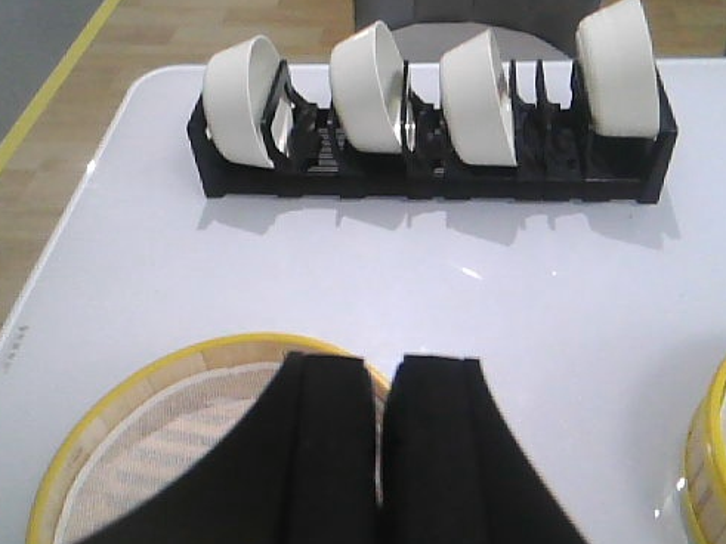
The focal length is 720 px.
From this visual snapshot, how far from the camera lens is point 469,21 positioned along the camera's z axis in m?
1.214

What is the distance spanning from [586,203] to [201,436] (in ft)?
1.227

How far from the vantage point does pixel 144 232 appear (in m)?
0.639

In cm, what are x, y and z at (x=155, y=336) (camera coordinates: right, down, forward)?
(-15.7, 4.9, 55.9)

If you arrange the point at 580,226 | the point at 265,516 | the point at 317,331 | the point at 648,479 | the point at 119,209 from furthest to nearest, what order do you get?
the point at 119,209, the point at 580,226, the point at 317,331, the point at 648,479, the point at 265,516

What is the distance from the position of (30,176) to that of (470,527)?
2.181 meters

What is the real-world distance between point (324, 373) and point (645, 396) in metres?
0.439

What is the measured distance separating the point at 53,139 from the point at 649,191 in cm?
193.9

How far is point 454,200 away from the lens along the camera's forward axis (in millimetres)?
640

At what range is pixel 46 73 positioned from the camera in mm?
2378

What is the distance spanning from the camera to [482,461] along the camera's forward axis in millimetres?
89

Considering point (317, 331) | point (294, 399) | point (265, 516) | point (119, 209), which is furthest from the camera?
point (119, 209)

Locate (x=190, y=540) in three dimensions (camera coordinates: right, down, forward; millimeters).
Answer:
(-17, 26, 72)

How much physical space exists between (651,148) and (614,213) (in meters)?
0.062

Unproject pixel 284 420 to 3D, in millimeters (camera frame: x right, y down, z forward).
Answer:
(-10, 19, 96)

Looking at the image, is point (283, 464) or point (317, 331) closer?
point (283, 464)

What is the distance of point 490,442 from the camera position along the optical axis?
3.66 inches

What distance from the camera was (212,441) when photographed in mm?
464

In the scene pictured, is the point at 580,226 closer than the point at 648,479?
No

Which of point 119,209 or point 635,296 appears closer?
point 635,296

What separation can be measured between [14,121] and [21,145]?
136 mm

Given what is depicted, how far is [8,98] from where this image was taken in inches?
86.67

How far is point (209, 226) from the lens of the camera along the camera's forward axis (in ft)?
2.093
